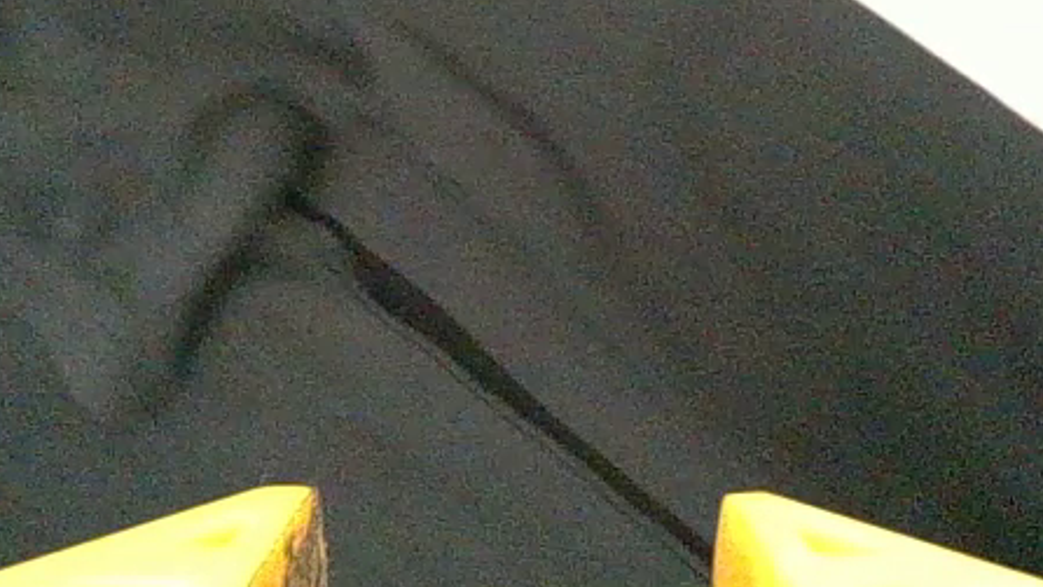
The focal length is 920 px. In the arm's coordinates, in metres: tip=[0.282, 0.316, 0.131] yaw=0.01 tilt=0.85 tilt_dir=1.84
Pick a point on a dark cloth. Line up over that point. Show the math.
Dark cloth: at (270, 101)
Spot straight below the gripper: (666, 538)
Error right in the image: about -0.100 m
Error up in the image: about 0.112 m
Image right, in the arm's axes = (cos(yaw), sin(yaw)) = (cos(0.01), sin(0.01)) = (1.000, 0.010)
Image up, in the arm's axes = (-sin(yaw), cos(yaw)) = (-0.010, 1.000)
Move = error right * image right + error up * image up = -0.100 * (1.000, 0.010) + 0.112 * (-0.010, 1.000) = (-0.101, 0.111) m
Goal = tip + move = (0.282, 0.316) + (-0.101, 0.111) = (0.181, 0.427) m
Length of the move = sqrt((-0.101)^2 + 0.111^2) = 0.150 m
Lined up before moving (within 0.02 m)? 0.150 >= 0.02, so no
